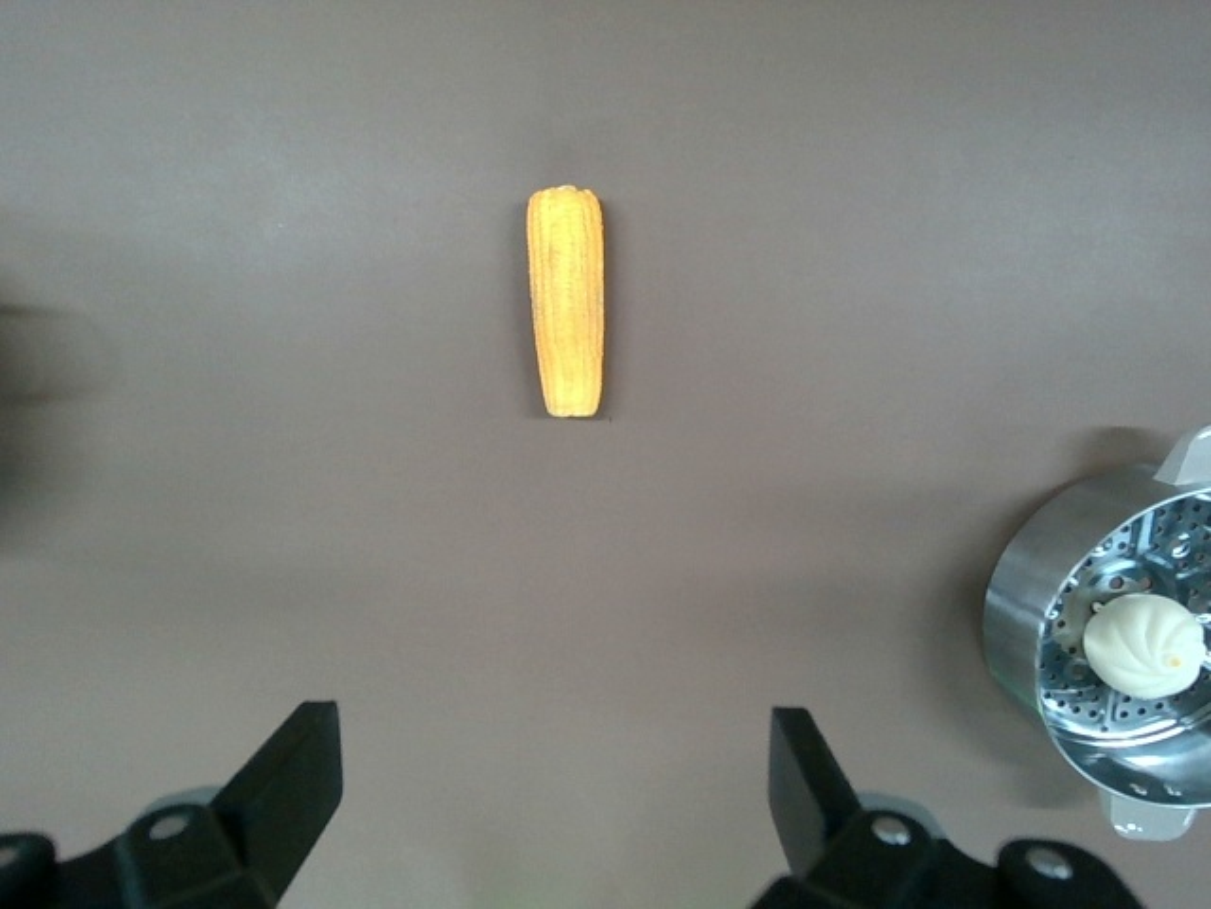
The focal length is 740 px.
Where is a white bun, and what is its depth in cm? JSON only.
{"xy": [1145, 644], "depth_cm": 54.0}
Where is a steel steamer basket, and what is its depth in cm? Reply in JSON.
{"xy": [1032, 625], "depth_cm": 51.0}
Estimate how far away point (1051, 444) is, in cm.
55.1
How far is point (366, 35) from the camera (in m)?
0.494
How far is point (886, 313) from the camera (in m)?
0.531
